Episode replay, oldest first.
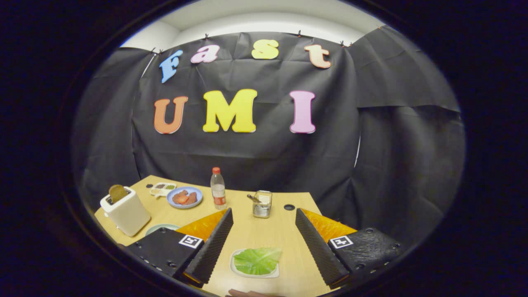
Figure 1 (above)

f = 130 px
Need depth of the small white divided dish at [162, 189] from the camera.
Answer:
57.0 centimeters
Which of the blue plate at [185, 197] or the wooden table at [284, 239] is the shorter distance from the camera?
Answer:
the wooden table
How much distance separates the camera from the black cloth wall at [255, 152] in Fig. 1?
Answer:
84.5 centimeters
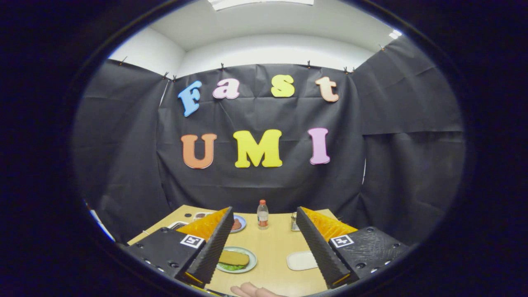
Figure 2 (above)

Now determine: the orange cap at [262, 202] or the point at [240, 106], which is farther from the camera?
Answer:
the point at [240, 106]
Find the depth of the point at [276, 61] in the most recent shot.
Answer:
98.3 centimeters
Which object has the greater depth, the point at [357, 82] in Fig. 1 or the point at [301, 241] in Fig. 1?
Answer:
the point at [357, 82] in Fig. 1
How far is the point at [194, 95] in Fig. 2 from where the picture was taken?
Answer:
96.3 centimeters
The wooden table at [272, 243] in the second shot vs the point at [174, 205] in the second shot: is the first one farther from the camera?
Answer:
no
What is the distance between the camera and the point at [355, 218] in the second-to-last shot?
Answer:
66.8 centimeters
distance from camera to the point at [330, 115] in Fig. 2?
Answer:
96.8 centimeters
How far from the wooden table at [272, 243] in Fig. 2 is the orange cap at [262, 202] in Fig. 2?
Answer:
27.2 centimeters
